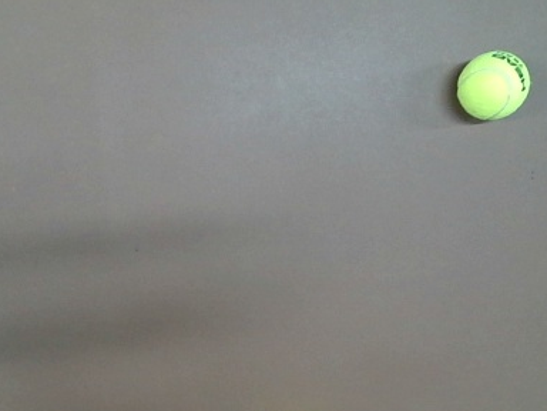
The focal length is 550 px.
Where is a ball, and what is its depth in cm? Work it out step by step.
Position in the image: (493, 84)
Edge pixels: (493, 52), (493, 119)
Size in pixels = 119 - 52 = 67 px
True size ≈ 6.4 cm
Distance = focal length * true size / size in pixels = 550 * 6.4 / 67 = 52.5 cm
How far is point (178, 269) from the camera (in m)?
0.633
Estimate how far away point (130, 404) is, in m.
0.670
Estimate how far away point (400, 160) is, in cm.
60.1
